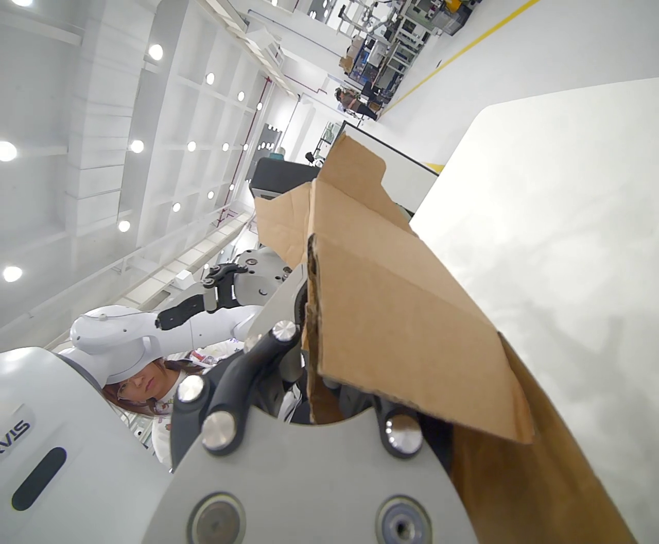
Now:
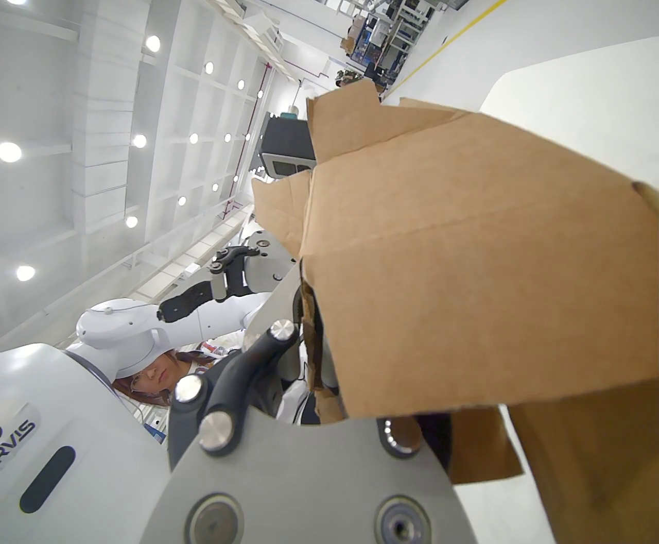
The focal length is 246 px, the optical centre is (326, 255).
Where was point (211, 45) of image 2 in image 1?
[213, 57]
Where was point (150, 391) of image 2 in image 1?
[136, 400]
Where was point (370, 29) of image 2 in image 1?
[369, 49]
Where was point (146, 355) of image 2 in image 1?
[137, 362]
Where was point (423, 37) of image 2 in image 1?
[418, 60]
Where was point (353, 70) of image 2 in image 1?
[351, 88]
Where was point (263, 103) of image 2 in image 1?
[262, 115]
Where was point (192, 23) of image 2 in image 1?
[195, 35]
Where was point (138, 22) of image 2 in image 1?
[142, 31]
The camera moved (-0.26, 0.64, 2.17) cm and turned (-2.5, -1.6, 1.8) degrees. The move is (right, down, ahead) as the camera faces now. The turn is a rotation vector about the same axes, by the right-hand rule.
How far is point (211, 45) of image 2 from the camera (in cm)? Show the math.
Match in image 1: (213, 57)
Lens distortion: too large to triangulate
Estimated depth ≈ 428.1 cm
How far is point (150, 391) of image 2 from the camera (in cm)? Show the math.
Match in image 1: (136, 400)
Lens distortion: too large to triangulate
Estimated depth ≈ 71.0 cm
